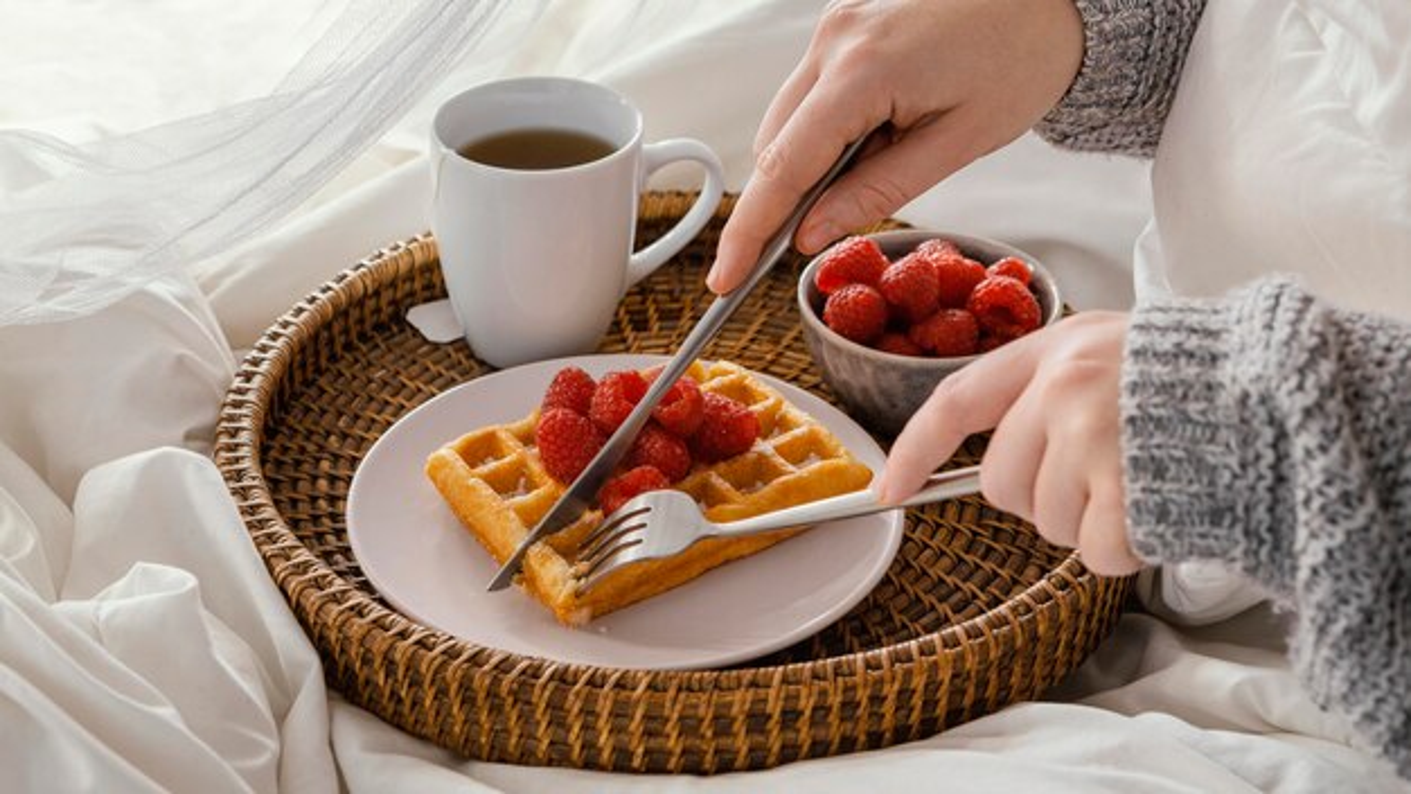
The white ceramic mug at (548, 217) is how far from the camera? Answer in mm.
about 1071 mm

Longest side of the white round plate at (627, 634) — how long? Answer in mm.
about 196 mm

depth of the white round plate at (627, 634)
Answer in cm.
about 95.8 cm

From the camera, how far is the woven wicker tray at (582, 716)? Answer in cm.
about 90.9 cm

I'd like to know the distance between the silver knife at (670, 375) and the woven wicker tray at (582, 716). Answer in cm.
about 14.6 cm

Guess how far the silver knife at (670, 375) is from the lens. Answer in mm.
about 991 mm

